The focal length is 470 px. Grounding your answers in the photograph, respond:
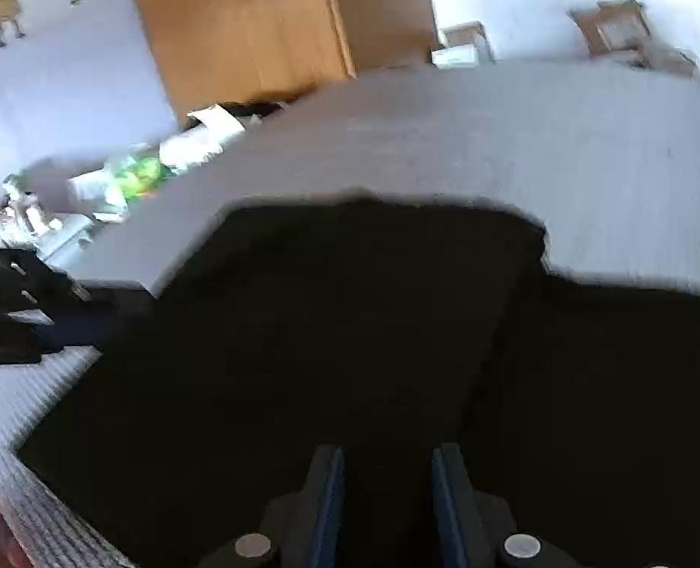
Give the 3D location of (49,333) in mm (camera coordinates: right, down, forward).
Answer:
(-162, 22, 211)

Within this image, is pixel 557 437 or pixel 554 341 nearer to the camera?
pixel 557 437

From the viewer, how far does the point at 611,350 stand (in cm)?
14.3

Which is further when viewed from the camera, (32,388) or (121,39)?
(121,39)

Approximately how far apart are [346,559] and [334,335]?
0.260ft

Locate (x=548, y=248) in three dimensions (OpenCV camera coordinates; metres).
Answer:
(0.095, -0.019, 0.210)

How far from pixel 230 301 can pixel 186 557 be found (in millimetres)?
110

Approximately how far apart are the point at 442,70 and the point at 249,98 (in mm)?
888

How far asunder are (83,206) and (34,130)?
0.372 metres

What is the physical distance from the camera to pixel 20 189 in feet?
3.720

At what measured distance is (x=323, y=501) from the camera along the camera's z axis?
8.4 cm

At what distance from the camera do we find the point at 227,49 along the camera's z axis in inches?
49.20

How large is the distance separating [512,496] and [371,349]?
0.216 feet

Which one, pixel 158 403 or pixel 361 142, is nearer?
pixel 158 403

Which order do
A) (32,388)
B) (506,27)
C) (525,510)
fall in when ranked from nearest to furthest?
1. (525,510)
2. (32,388)
3. (506,27)

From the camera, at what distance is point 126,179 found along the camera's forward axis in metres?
0.947

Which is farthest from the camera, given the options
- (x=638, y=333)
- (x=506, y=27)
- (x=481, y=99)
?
(x=506, y=27)

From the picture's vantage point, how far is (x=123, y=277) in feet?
1.024

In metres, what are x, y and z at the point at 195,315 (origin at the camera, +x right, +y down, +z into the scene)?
(-0.069, 0.013, 0.199)

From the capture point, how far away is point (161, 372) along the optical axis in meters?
0.177

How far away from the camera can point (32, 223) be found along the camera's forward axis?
998 mm

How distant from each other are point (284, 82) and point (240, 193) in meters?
0.992

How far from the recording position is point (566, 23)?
45.85 inches
